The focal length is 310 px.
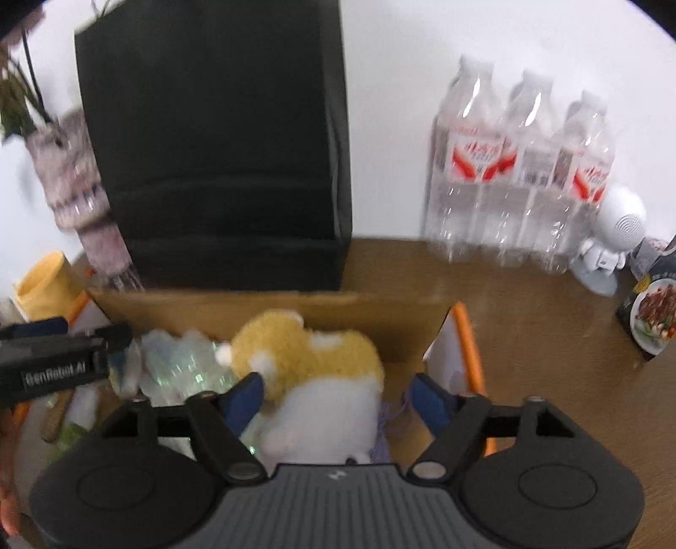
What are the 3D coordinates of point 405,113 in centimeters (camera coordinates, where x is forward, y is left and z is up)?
(27.4, -6.7, 19.5)

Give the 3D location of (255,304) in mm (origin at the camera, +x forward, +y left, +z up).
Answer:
(218, 60, 0)

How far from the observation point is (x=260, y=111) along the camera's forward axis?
0.192 m

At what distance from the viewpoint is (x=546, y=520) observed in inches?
1.37

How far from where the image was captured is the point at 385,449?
0.576 feet

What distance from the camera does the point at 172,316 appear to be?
23.7 cm

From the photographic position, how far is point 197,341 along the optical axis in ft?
0.707

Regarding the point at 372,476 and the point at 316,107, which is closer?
the point at 372,476

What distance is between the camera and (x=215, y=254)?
299 millimetres

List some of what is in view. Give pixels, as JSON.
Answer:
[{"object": "white robot figurine", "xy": [613, 241]}, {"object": "food packet", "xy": [651, 313]}]

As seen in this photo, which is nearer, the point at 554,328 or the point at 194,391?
the point at 194,391

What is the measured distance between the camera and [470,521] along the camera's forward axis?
4.1 centimetres

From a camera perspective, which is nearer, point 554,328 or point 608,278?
point 554,328

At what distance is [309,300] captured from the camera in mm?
214

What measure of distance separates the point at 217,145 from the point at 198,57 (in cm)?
7.8

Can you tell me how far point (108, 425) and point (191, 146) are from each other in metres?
0.231

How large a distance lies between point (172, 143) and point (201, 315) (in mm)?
150

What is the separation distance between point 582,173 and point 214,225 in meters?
0.375
